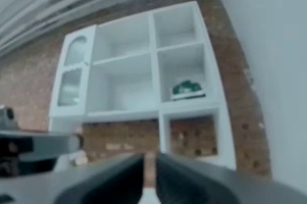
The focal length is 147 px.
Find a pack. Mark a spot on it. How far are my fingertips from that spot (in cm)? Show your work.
Where the fingertips would meet: pixel (135, 151), depth ≈ 10.7 cm
Pack: pixel (188, 91), depth ≈ 67.6 cm
Ahead = object depth − fingertip depth = 67.6 − 10.7 = 56.9 cm
Right of the fingertips ≈ 21.2 cm
Down from the fingertips ≈ -0.8 cm
Straight-line distance = √(ahead² + right² + down²) = √(56.9² + 21.2² + (-0.8)²) = 60.7 cm
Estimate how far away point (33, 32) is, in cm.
188.2
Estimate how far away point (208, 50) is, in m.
0.70
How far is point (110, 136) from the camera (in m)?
1.01
